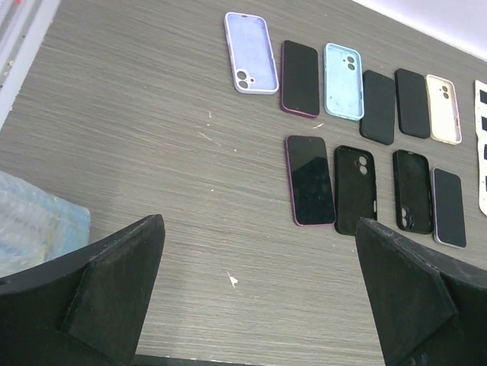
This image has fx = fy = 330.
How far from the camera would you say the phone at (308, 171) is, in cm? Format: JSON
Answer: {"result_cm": 52.6}
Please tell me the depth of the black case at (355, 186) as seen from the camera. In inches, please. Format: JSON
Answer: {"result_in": 21.7}
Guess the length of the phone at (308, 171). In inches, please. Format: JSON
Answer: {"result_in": 5.7}
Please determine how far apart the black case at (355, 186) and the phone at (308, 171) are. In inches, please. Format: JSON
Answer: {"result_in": 3.6}
